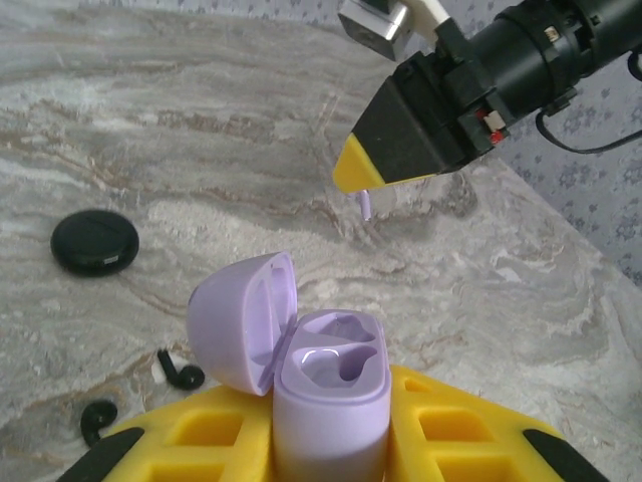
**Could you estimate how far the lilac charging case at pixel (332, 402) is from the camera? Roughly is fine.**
around 6cm

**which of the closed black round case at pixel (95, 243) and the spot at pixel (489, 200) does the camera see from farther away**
the spot at pixel (489, 200)

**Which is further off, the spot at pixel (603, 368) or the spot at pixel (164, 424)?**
the spot at pixel (603, 368)

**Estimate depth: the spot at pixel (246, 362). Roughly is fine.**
around 6cm

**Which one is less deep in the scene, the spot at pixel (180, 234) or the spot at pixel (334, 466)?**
the spot at pixel (334, 466)

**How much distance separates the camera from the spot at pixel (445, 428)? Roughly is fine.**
around 7cm

